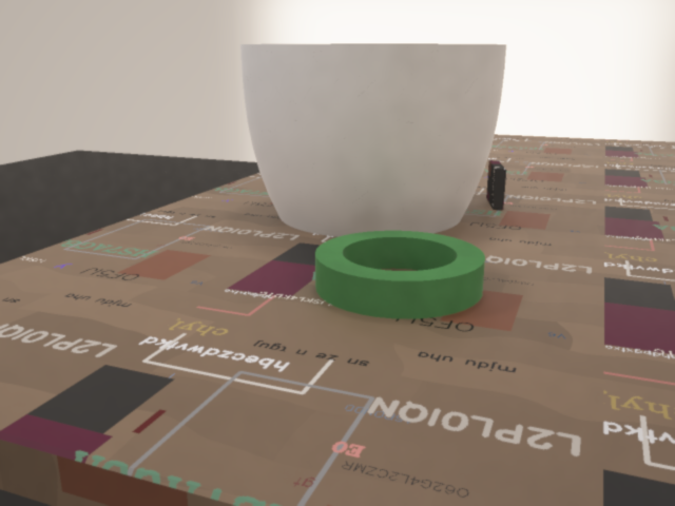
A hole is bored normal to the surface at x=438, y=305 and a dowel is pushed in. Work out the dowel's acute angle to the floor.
0°

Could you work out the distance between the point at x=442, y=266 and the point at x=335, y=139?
13 cm

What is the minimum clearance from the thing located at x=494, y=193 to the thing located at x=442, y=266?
19 cm

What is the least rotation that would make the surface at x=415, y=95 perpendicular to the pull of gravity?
87°

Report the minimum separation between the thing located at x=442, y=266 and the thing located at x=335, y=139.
5 cm

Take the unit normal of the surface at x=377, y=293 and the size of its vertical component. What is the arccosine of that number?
90°

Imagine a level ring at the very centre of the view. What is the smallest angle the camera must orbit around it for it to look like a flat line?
17°

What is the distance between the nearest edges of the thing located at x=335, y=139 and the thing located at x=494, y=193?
2 cm

